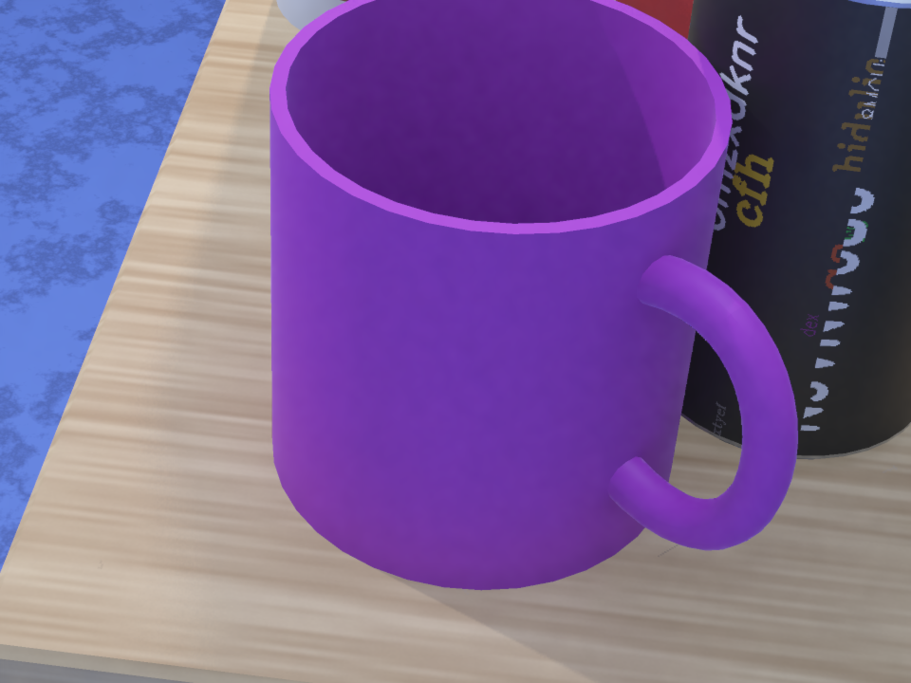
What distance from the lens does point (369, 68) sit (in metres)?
0.409

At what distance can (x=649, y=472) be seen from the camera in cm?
39.2

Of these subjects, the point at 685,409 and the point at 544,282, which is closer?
the point at 544,282

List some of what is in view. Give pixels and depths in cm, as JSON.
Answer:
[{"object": "mug", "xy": [504, 335], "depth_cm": 35.7}]

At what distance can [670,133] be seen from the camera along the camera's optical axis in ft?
1.325

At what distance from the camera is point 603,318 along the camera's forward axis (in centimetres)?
36.1

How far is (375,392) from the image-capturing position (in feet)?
1.226

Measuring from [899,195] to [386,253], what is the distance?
0.346 ft

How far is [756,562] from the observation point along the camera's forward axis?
16.20 inches

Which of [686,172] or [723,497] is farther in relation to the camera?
[686,172]

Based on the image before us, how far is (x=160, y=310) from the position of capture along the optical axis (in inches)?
18.22

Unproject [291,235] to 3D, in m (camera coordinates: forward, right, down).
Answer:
(0.371, -0.031, -0.020)

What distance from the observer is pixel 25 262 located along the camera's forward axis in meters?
1.910

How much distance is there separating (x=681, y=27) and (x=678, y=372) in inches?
7.26

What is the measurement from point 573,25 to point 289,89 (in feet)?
0.214

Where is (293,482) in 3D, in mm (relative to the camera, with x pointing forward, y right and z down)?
(412, -34, 29)

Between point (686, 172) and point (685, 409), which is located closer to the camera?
point (686, 172)

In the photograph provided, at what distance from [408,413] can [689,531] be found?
0.193ft
